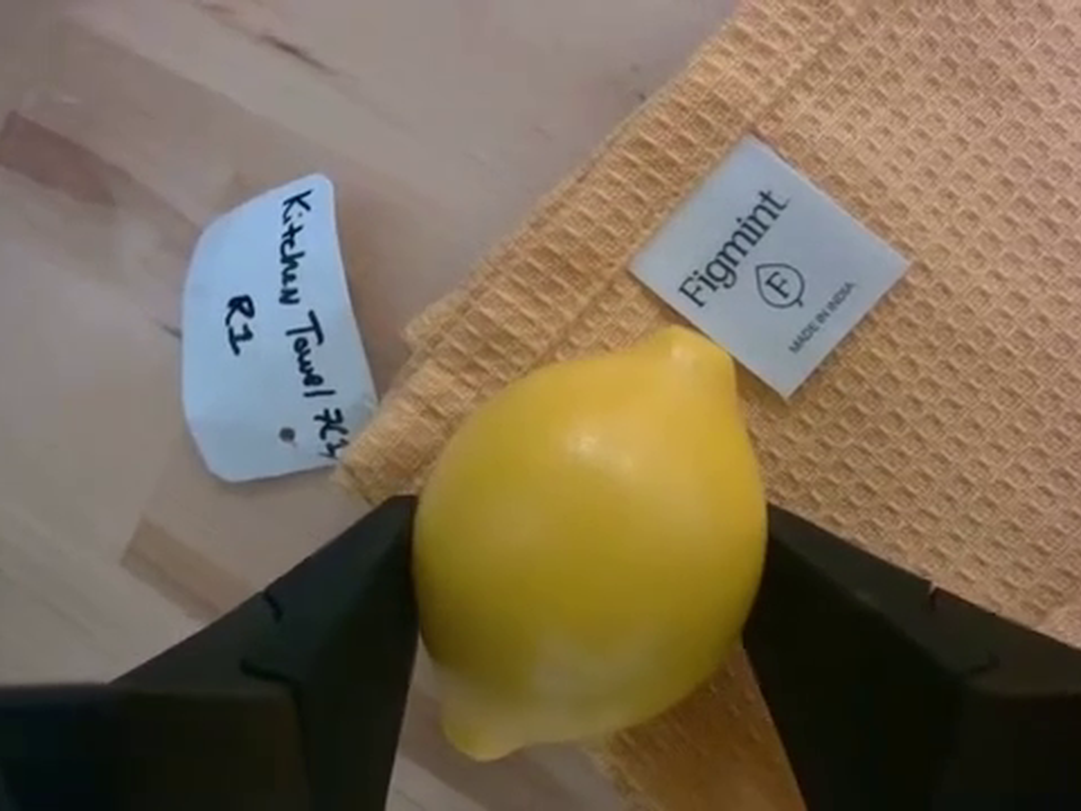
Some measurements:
Q: On the screen, to get to the white label, which vertical direction does the lemon need to take?
A: up
Q: The lemon is the target. Does the white label need to go farther from the camera or closer to it to reach it? Answer with one word.
A: closer
Q: The white label: which way does the lemon have to move to get there, right or left?
A: left
Q: With fingers that open to 0.02 m, is the lemon too wide for the gripper to close around it? Reply YES or NO.
A: YES
